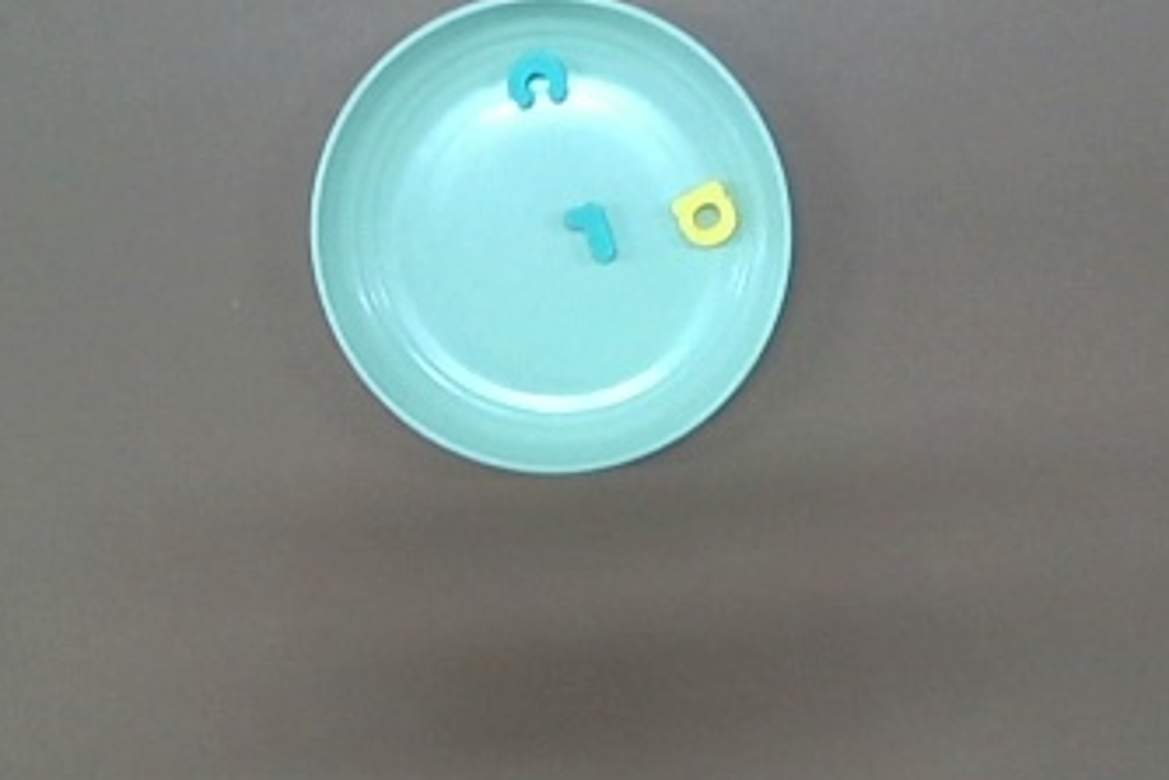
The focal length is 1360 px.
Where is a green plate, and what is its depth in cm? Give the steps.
Pixel: (551, 320)
Endpoints: (313, 232), (789, 232)
Apparent size = 789 - 313 = 476 px
Actual size ≈ 19.7 cm
Depth = focal length · actual size / apparent size = 1360 · 19.7 / 476 = 56.3 cm
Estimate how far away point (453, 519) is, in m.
0.61
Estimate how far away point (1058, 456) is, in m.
0.60
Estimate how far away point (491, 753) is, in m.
0.63
